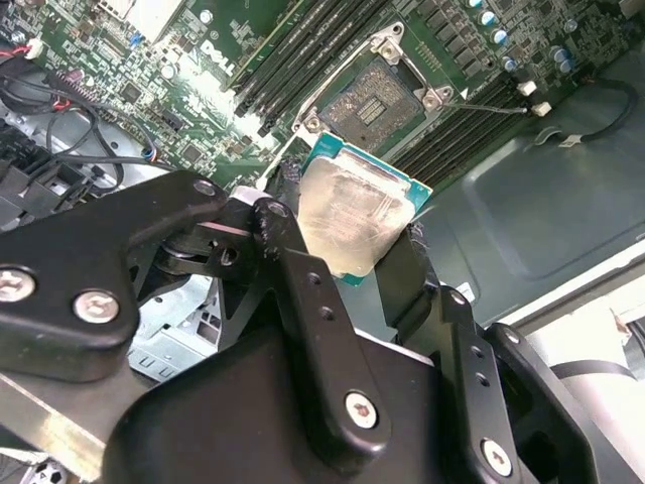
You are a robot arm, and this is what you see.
[request] nearer the camera? point (123,172) or point (417,364)
[reply] Point (417,364) sits closer.
[request] dist point (123,172) to point (498,14) in cm?
[reply] Around 29 cm, point to point.
[request] point (633,228) further than 10 cm from cam
[reply] yes
[request] With point (253,199) as zero, what's the depth of point (498,14) in cm?
[reply] It's 13 cm deeper.
[request] Please give distance of point (178,27) from point (633,77). Give it in cm.
[reply] It comes to 29 cm.
[request] Now find how far point (253,199) is from point (633,228). Give it in cm.
[reply] roughly 19 cm
[request] For this image, is point (633,77) less than 39 cm away from the camera?
[reply] yes
